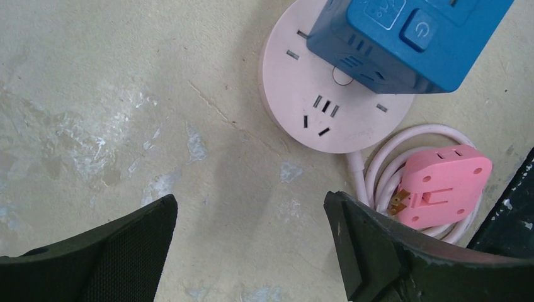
Operator: In a right-to-left scan of the image, is the blue cube socket at column 405, row 44 met after or before the midpoint?
Robot: before
Operator: During a right-to-left gripper sweep in the camera's view, is the blue cube socket at column 405, row 44 reached before or after the gripper's present spot?
Robot: before
Operator: To stretch a string straight from the camera to one object, which needs the longer string, the pink plug at column 448, row 171 or the blue cube socket at column 405, row 44?
Robot: the pink plug
Operator: If the pink plug at column 448, row 171 is ranked as less distant from the camera than the blue cube socket at column 405, row 44, is that ranking correct or wrong?
Robot: wrong
